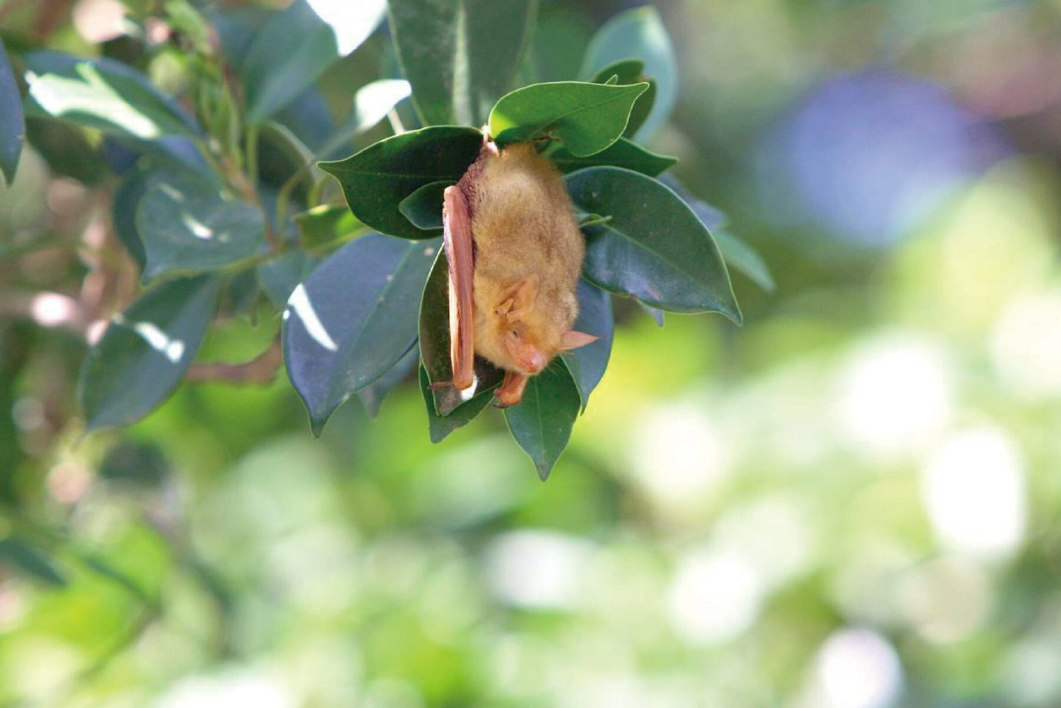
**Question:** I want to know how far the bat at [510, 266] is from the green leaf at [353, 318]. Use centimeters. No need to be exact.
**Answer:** 5 cm

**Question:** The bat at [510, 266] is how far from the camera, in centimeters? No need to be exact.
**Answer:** 37 cm

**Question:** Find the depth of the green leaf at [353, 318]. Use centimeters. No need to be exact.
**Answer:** 39 cm

